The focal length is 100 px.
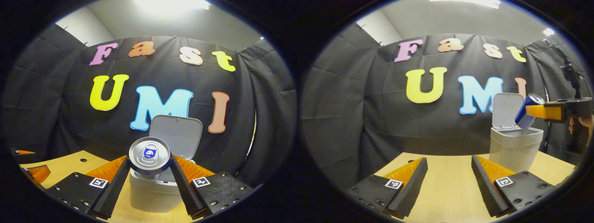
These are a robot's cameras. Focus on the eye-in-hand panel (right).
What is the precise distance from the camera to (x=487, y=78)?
2.578ft

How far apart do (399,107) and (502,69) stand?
1.060m

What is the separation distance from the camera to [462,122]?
2.446 ft

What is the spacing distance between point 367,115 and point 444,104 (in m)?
0.825

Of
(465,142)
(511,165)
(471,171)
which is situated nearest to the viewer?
(511,165)

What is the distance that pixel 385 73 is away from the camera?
0.822 m

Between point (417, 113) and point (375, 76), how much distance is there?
71.8 centimetres

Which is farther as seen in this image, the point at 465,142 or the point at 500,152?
the point at 465,142

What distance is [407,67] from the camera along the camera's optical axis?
0.811 m

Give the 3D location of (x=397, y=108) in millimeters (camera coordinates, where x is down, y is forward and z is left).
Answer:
(-28, 781, 414)

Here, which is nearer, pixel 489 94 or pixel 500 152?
pixel 500 152

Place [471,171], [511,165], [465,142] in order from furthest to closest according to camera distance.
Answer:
[465,142], [471,171], [511,165]

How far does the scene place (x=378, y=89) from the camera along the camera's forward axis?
807mm

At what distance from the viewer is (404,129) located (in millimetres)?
773

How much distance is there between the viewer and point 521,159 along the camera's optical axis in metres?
0.269

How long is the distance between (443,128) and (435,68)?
0.581 m

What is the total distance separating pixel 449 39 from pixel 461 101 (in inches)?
34.09

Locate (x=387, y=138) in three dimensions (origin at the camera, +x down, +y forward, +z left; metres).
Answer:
(0.280, 0.783, 0.550)

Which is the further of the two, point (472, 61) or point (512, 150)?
point (472, 61)

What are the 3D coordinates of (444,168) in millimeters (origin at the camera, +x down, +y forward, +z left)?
(415, 538, 7)

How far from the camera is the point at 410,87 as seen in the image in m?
0.785

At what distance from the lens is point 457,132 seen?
0.744m

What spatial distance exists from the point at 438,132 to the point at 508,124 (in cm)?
50.7
